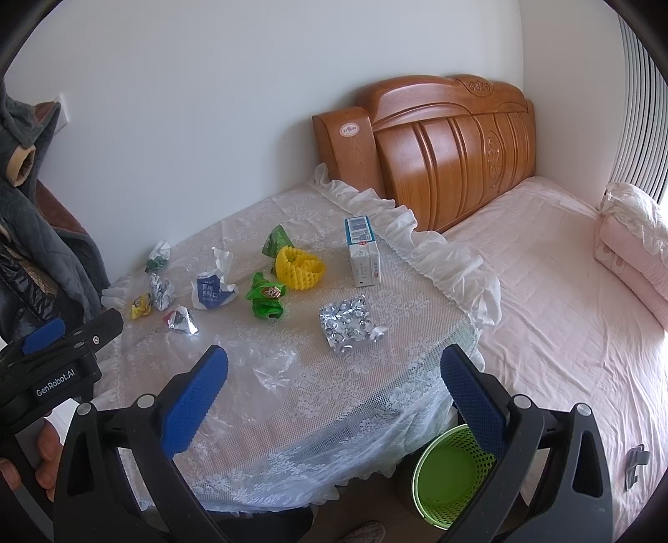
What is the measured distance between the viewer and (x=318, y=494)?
19.94 inches

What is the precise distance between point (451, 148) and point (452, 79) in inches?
11.51

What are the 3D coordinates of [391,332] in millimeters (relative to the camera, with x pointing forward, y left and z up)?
(342, -80, -78)

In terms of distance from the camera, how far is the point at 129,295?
0.496 metres

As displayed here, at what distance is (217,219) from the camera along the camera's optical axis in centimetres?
65.2

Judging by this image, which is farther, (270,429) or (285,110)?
(285,110)

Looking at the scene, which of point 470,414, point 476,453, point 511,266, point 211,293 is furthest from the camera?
point 511,266

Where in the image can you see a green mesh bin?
[449,476]

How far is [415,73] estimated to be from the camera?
0.663 m

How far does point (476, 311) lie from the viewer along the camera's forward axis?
338 mm

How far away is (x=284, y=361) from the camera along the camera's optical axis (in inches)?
13.16

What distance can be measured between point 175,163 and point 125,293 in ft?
1.163

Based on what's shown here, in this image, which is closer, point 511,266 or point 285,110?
point 285,110

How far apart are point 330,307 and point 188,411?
30.5 centimetres

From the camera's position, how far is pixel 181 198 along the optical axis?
1.864 ft

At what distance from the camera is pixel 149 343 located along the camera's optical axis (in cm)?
38.0

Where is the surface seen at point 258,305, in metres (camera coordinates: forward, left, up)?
(0.386, 0.116, -0.046)

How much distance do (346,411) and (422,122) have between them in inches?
31.68

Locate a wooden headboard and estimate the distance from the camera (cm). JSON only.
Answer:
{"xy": [443, 142], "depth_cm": 72.4}

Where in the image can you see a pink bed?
(564, 293)
